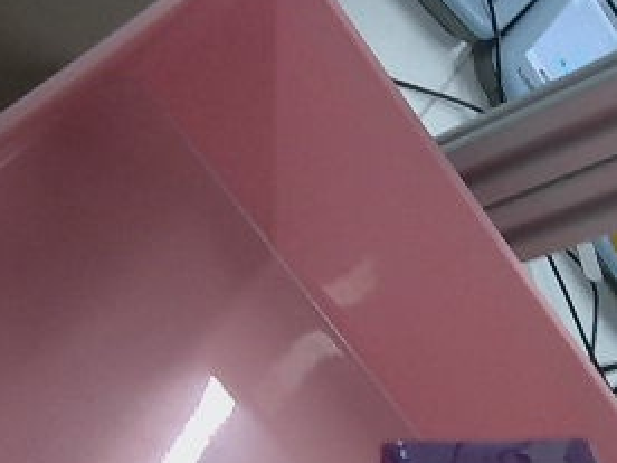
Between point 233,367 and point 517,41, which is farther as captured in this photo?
point 517,41

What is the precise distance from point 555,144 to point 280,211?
10.8 centimetres

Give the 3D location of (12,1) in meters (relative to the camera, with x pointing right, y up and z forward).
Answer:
(-0.107, 0.084, 0.393)

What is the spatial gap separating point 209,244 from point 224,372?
0.162ft

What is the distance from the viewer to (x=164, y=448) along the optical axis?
14.48 inches

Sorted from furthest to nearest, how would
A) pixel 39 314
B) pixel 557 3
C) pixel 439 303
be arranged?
1. pixel 557 3
2. pixel 439 303
3. pixel 39 314

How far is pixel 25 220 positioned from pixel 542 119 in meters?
0.189

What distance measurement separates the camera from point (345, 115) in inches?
14.30

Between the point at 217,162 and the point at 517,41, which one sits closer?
the point at 217,162

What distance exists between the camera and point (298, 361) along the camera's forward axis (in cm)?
41.7

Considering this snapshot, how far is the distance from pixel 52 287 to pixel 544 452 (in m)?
0.251

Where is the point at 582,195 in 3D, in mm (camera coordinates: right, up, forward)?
(102, 13, 382)

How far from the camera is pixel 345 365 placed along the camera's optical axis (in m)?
0.428

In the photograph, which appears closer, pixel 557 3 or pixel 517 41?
pixel 517 41

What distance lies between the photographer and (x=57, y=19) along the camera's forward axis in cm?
40.2

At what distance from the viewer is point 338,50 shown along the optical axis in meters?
0.350

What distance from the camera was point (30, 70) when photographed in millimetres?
388

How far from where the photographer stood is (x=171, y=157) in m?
0.406

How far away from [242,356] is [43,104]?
0.524ft

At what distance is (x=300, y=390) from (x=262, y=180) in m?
0.084

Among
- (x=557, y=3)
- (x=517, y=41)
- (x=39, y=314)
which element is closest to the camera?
(x=39, y=314)

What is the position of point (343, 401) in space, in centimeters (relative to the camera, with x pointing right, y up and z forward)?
(1.4, -6.9, 42.4)

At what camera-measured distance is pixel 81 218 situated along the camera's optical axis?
1.233 feet
